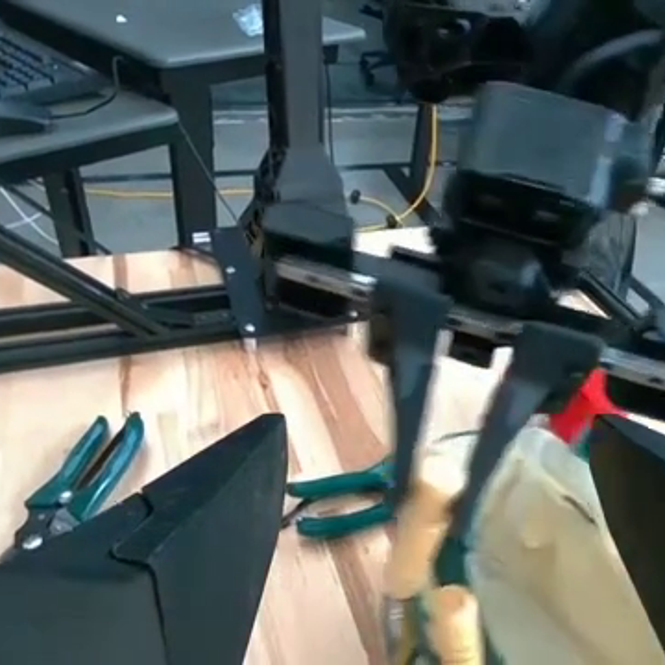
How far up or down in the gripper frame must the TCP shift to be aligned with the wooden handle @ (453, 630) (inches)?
down: 5.2
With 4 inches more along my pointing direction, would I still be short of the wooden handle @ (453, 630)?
No
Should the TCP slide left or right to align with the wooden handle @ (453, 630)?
right
